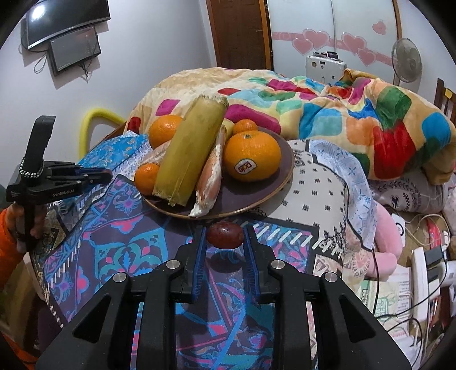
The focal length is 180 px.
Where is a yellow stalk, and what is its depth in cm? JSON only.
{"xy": [191, 151], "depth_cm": 14.8}
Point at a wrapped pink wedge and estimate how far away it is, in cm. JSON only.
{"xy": [211, 176], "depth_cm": 13.9}
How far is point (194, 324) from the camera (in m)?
0.100
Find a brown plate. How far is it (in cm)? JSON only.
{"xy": [265, 196], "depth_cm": 15.3}
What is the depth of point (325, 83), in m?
1.134
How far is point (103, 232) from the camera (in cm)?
16.9
